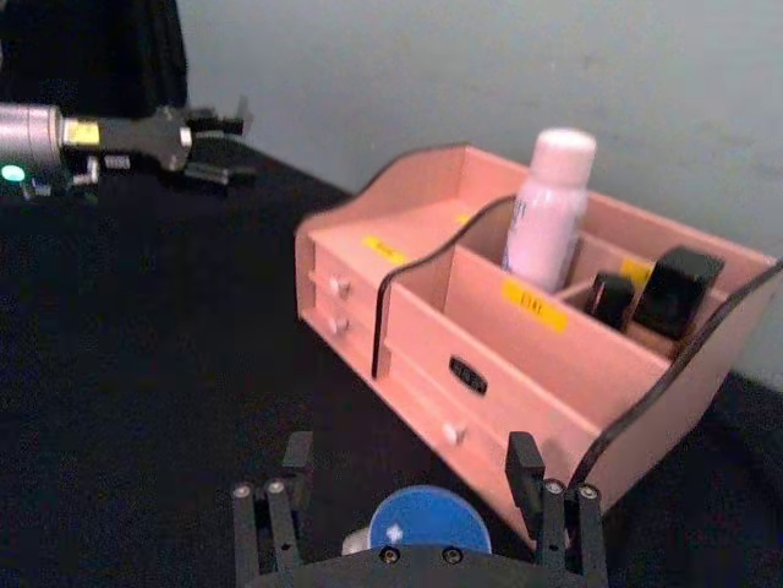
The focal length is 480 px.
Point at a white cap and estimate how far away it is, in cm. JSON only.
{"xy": [564, 153], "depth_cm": 28.1}
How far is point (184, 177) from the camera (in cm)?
40.1
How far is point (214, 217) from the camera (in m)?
0.61
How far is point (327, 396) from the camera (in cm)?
36.0
